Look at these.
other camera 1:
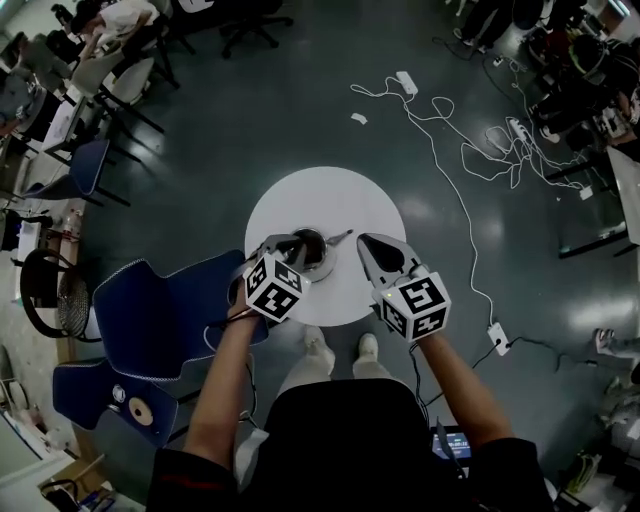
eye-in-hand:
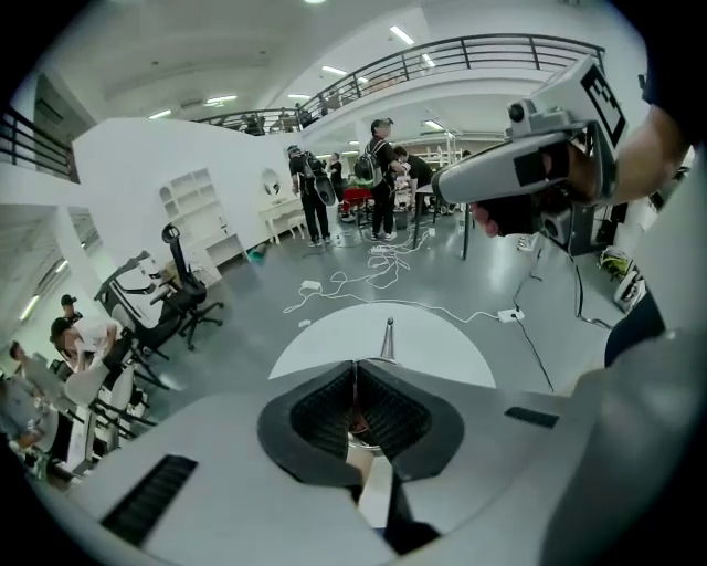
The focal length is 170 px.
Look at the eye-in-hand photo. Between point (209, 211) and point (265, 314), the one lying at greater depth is point (209, 211).
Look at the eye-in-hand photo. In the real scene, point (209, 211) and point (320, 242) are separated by 8.7 feet, point to point.
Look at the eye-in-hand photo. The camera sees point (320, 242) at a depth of 11.3 feet.
